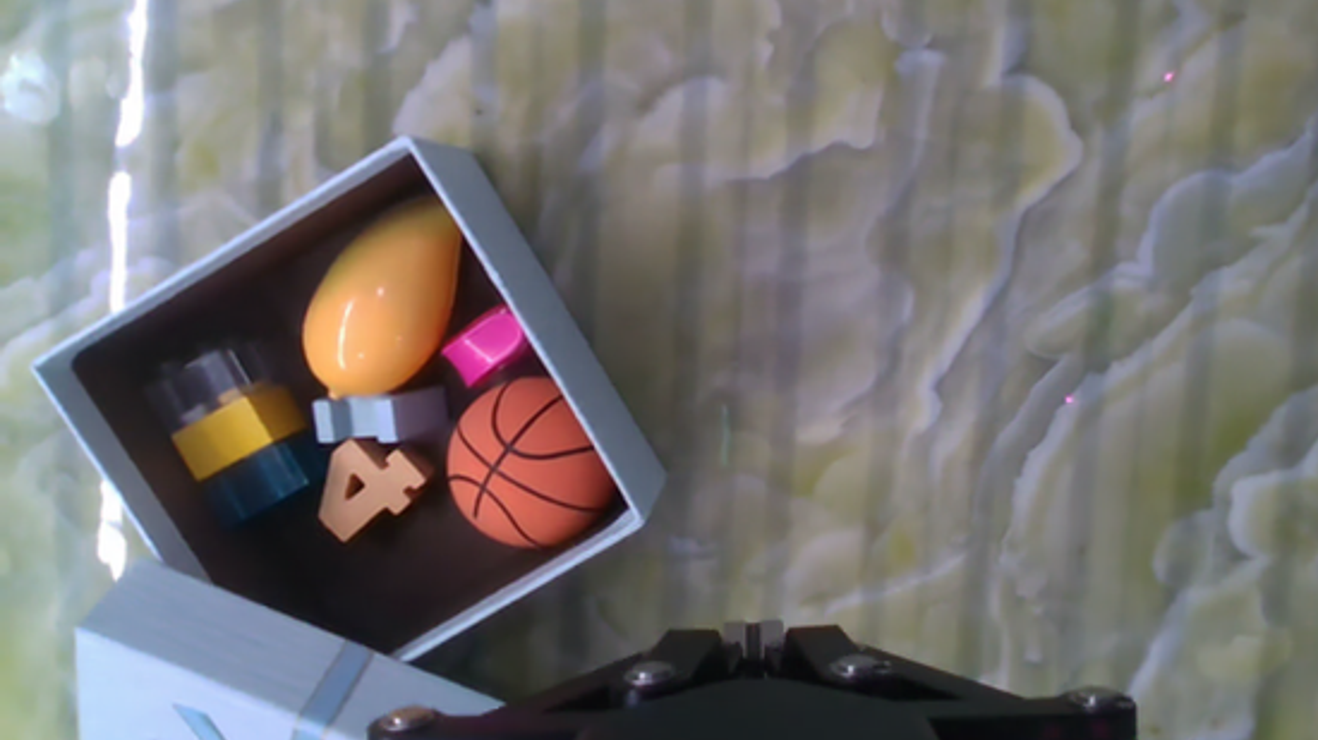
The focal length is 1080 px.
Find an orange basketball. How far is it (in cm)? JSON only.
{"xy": [530, 482], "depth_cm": 36.2}
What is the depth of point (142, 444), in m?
0.37
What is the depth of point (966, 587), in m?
0.43
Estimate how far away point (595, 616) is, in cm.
43.1
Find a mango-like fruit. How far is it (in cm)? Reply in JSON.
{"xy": [379, 307], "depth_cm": 38.2}
